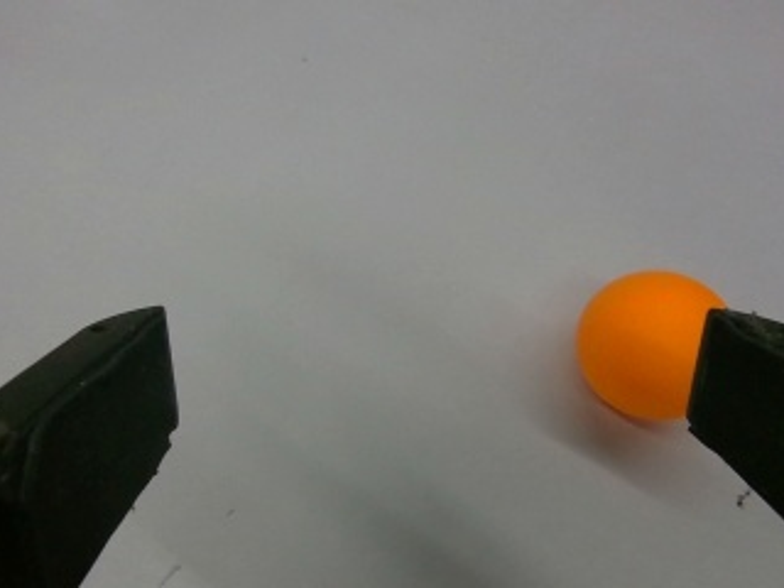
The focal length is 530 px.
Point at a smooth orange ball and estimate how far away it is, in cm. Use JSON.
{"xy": [640, 324], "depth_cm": 13.4}
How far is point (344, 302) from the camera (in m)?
0.176
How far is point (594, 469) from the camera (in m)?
0.149
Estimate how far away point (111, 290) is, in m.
0.177
